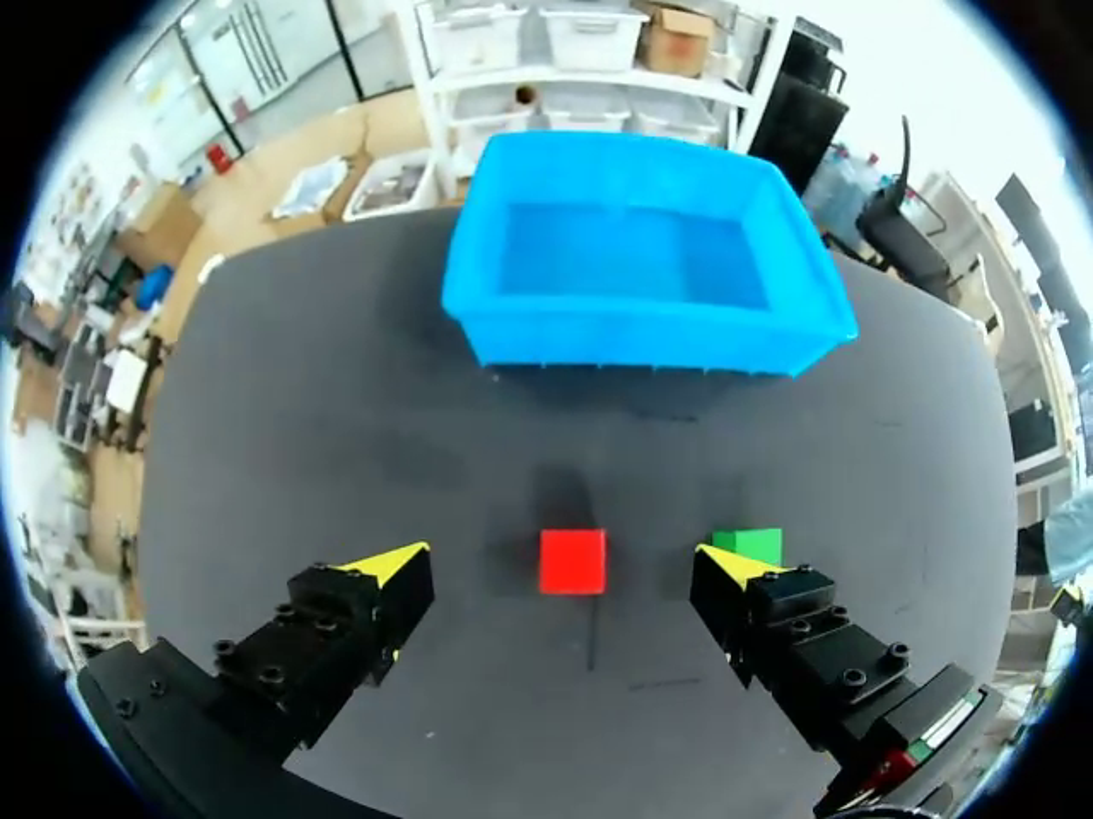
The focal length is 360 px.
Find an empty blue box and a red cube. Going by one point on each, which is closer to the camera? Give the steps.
Empty blue box: pixel (639, 256), depth ≈ 24.7 cm
Red cube: pixel (572, 560), depth ≈ 16.0 cm
Comparison: 16.0 < 24.7
Closer: red cube
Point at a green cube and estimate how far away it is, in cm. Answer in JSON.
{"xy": [750, 543], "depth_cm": 16.1}
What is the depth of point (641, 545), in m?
0.189
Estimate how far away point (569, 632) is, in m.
0.174
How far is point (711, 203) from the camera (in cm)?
24.6
